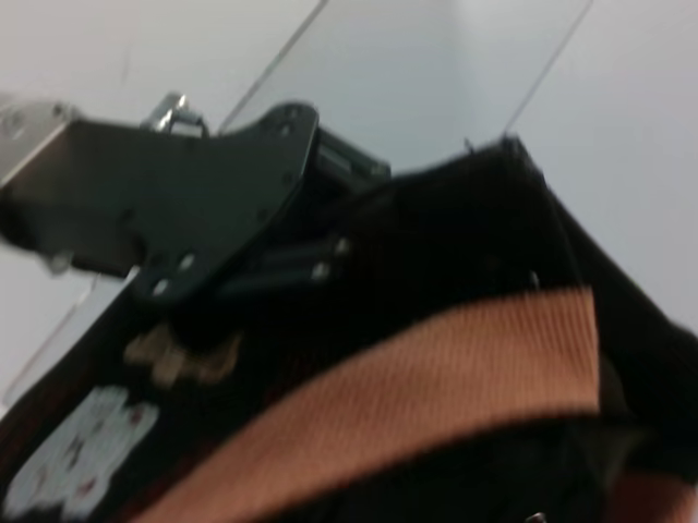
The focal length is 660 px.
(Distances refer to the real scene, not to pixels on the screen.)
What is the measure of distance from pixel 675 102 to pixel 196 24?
0.57 metres

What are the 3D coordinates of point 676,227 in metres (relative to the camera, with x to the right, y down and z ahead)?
(0.305, -0.034, 0.634)

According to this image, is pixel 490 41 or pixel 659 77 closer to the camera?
pixel 659 77

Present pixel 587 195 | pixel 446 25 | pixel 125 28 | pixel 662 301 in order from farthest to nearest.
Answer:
pixel 446 25, pixel 125 28, pixel 587 195, pixel 662 301

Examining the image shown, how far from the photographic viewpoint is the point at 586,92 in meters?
0.75

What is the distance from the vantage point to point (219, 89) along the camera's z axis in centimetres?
91.1

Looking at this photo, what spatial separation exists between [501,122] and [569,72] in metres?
0.10

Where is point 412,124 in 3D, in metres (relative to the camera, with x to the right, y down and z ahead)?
(0.070, -0.172, 0.818)

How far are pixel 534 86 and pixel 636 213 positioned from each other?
0.21 m

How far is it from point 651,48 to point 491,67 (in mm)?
180

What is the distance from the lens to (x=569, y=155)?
71.7 cm

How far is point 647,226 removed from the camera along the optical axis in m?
0.65

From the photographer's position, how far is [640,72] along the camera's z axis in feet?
2.43

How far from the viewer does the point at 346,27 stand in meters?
0.96

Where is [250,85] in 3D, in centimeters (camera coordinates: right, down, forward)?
(-15.2, -25.5, 95.0)

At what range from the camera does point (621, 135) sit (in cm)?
70.7

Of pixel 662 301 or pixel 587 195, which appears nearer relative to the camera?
pixel 662 301

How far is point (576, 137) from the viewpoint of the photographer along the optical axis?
28.59 inches

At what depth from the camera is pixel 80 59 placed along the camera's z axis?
74.6cm

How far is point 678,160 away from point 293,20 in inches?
22.62

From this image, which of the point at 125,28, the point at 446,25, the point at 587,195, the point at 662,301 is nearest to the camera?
the point at 662,301

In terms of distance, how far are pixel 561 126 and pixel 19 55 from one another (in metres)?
0.58
